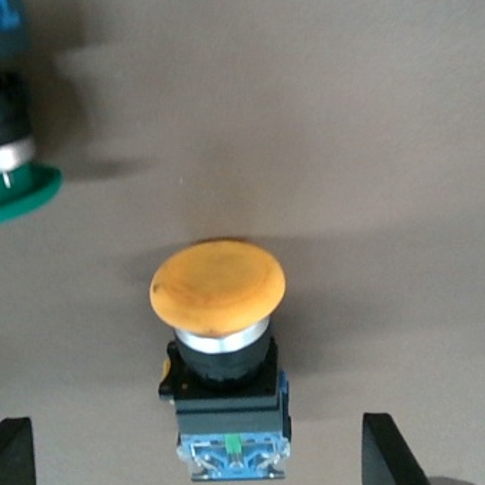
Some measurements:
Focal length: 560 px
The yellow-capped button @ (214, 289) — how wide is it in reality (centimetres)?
3.8 cm.
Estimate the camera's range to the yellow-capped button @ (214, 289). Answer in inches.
6.1 in.
